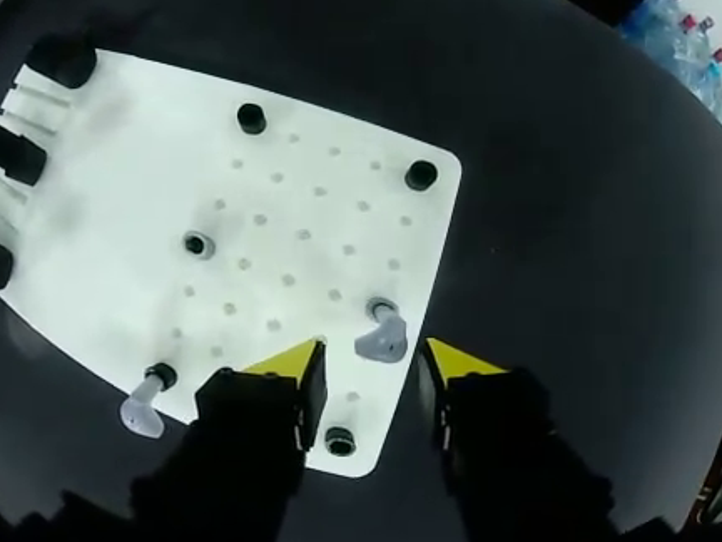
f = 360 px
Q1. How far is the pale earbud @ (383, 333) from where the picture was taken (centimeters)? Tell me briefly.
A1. 11.6 cm or so.

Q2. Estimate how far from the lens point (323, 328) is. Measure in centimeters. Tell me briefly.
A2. 14.6 cm.

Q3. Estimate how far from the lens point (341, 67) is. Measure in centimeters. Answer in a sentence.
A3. It's about 15.8 cm away.

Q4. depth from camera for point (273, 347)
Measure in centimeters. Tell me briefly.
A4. 14.3 cm.

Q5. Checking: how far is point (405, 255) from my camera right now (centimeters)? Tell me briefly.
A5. Somewhere near 15.2 cm.

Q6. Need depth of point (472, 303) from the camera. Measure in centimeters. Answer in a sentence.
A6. The depth is 15.9 cm.

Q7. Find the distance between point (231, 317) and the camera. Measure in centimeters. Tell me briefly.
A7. About 14.2 cm from the camera.

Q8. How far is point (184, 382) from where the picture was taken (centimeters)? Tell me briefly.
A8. 13.7 cm or so.

